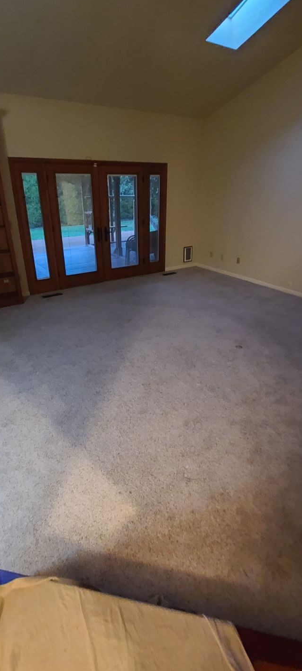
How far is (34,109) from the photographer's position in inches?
167

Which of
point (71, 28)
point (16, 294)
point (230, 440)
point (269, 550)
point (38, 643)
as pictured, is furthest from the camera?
point (16, 294)

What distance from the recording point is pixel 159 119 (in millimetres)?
5324

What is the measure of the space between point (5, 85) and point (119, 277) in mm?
3067

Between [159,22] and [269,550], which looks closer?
[269,550]

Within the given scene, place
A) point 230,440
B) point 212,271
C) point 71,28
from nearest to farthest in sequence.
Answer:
point 230,440, point 71,28, point 212,271

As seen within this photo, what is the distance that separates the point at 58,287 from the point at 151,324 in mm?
2132

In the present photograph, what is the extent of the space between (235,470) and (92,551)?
34.5 inches

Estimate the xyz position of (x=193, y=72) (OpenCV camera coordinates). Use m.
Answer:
(0.56, -3.51, 4.23)

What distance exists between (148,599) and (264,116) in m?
5.65

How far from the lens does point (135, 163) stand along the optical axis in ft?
17.4

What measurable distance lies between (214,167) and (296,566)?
5972 mm

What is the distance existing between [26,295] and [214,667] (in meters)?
4.75

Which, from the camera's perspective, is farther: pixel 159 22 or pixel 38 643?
pixel 159 22

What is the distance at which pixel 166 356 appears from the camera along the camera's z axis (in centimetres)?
310

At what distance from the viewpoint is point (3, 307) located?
4474 mm

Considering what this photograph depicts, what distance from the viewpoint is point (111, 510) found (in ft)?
5.40

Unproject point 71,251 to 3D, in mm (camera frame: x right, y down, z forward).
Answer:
(-1292, -1383, 5199)

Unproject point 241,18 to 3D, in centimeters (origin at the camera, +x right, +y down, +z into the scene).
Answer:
(105, -369, 368)

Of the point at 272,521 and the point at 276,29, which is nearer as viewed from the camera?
the point at 272,521

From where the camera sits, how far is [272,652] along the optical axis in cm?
107

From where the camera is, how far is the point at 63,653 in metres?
0.96

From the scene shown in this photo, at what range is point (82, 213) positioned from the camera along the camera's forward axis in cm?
507
